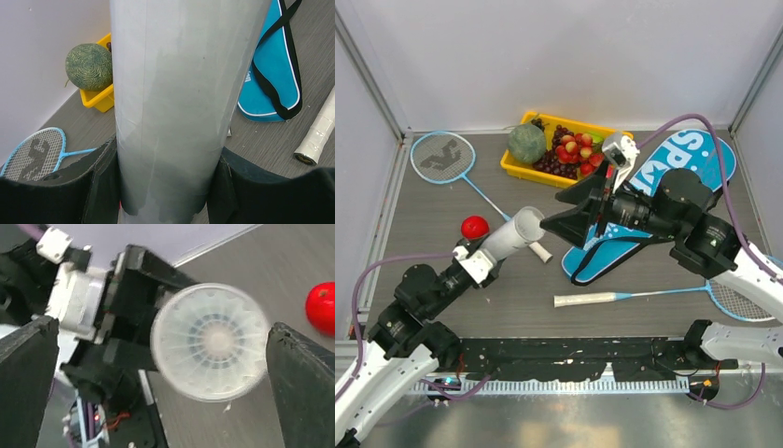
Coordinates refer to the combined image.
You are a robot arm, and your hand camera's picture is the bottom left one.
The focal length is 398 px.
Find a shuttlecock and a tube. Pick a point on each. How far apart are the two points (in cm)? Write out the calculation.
Shuttlecock: at (212, 339), depth ~ 24.2 cm
Tube: at (164, 366), depth ~ 22.9 cm
Gap in the image plane ~ 3.2 cm
Depth gap = 24.2 - 22.9 = 1.3 cm
Straight-line distance = sqrt(gap in the image plane**2 + depth gap**2) = sqrt(3.2**2 + 1.3**2) = 3.5 cm
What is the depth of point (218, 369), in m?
0.24
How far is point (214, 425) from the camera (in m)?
0.56
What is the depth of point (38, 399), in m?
0.13
